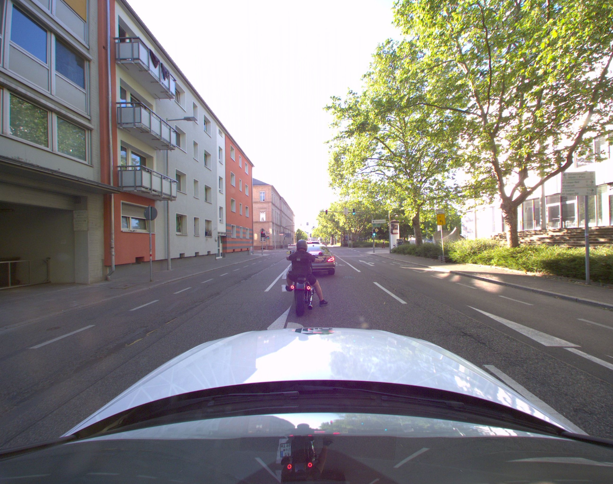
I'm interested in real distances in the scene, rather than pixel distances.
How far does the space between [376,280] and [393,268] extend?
4563 millimetres

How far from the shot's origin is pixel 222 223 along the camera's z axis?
70.5ft

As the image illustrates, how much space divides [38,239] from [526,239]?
92.8 ft

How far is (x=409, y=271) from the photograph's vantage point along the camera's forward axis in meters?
11.4

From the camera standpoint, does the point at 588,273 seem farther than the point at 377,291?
Yes

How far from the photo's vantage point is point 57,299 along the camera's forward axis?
6.74 metres

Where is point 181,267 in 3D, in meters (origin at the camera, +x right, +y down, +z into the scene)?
(-8.22, 1.68, 14.62)

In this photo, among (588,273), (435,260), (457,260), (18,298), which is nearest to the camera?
(18,298)

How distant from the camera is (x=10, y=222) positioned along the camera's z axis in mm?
9103

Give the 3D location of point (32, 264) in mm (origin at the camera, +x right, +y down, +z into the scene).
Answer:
(-10367, 888, 8547)

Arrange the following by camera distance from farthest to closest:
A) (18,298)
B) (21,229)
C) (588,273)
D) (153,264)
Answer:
(153,264) > (21,229) > (588,273) > (18,298)

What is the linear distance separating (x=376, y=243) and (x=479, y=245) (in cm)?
3938

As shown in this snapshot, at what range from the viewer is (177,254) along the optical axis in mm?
14270

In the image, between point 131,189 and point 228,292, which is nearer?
point 228,292

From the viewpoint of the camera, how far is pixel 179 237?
47.8 ft

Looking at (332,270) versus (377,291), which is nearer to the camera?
(377,291)

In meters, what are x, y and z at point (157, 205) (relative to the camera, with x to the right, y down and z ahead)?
(-8.35, -1.88, 12.54)

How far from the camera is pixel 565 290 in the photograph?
6655 millimetres

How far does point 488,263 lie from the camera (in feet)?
38.1

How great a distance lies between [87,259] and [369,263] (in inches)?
580

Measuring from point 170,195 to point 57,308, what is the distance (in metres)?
7.25

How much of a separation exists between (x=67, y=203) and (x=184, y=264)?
24.1ft

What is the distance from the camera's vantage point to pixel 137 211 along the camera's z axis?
11500mm
